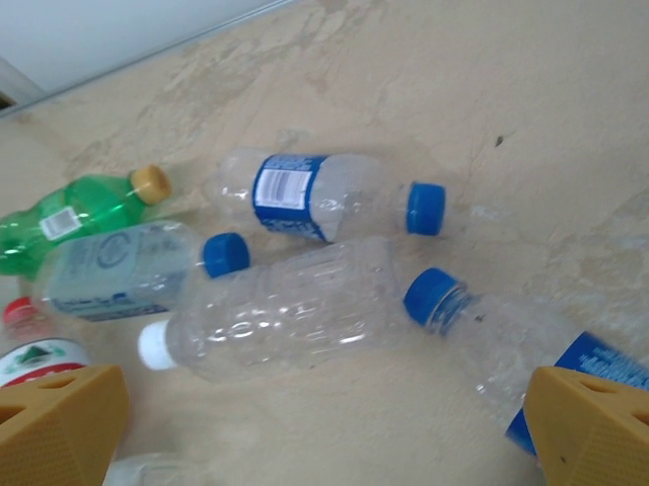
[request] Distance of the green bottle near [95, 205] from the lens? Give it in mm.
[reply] 313 millimetres from the camera.
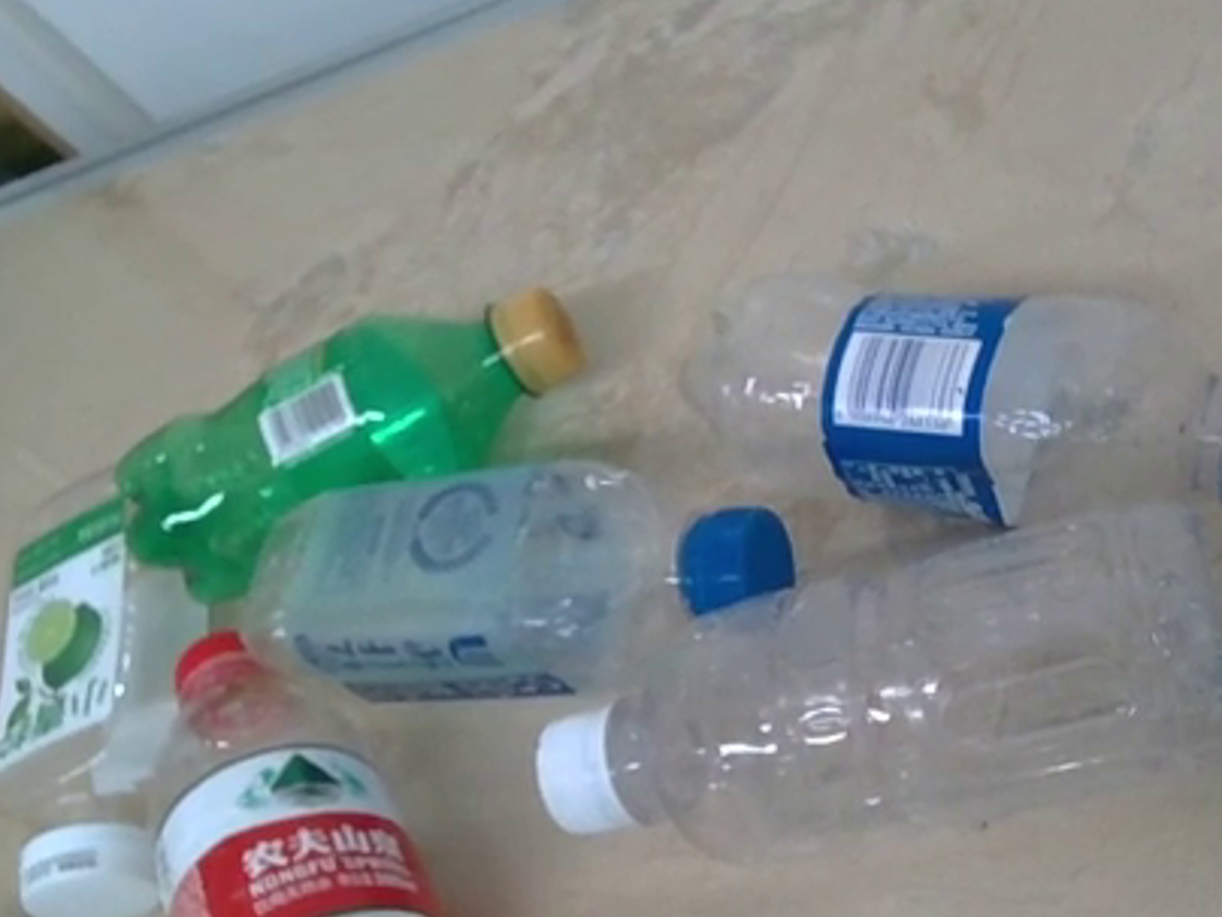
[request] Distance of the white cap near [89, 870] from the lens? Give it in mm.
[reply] 356 millimetres from the camera.
